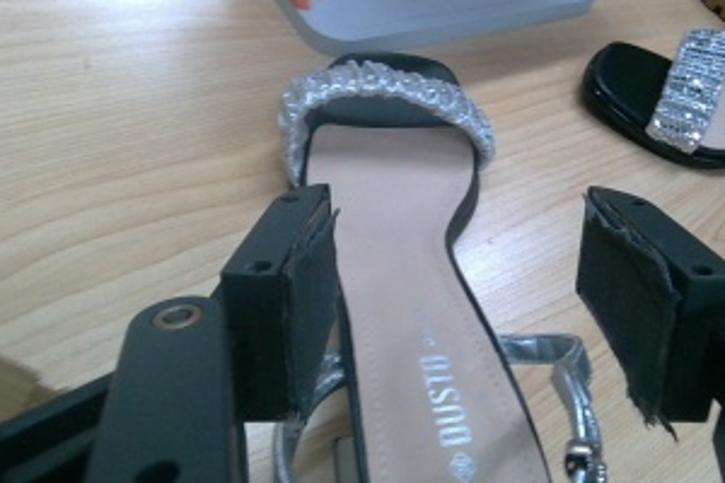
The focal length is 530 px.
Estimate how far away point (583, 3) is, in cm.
38.2
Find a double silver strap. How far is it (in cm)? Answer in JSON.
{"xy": [530, 348], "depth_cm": 16.8}
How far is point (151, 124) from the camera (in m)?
0.229
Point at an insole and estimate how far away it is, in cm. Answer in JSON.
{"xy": [455, 467], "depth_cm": 13.6}
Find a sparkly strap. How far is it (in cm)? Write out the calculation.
Pixel: (697, 73)
Endpoints: (667, 76), (716, 96)
Size in the image = √((716 - 667)² + (96 - 76)²) = 53 px
True size ≈ 3.0 cm
Distance = focal length × true size / size in the image = 530 × 3.0 / 53 = 30.0 cm
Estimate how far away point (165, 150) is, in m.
0.224
